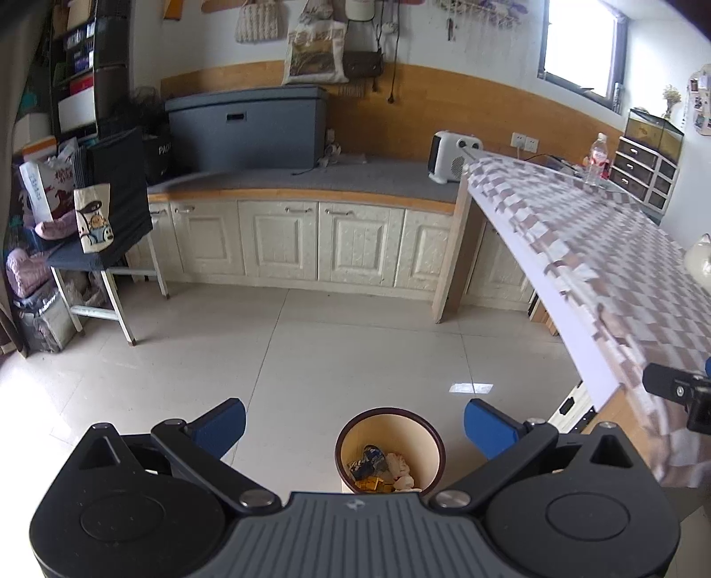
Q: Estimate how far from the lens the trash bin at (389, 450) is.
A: About 0.859 m.
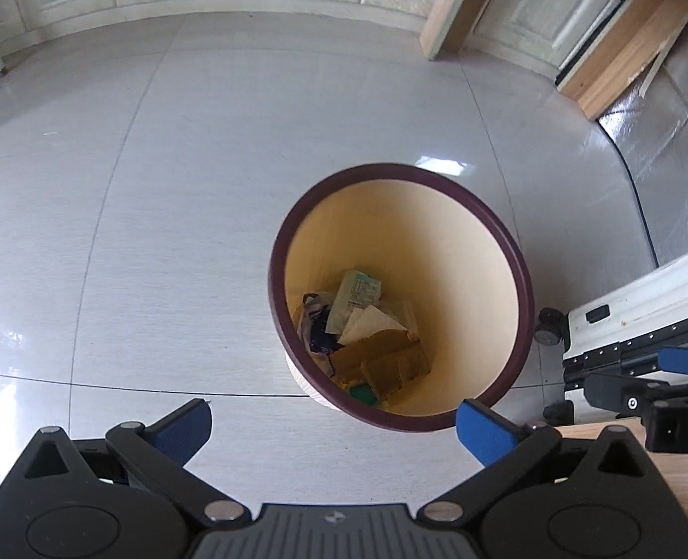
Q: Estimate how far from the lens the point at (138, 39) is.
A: About 0.730 m.
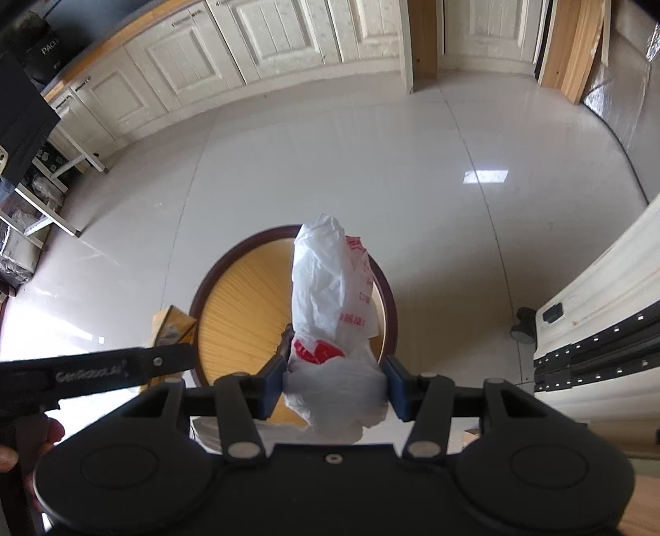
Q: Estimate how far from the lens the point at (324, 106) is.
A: About 0.831 m.
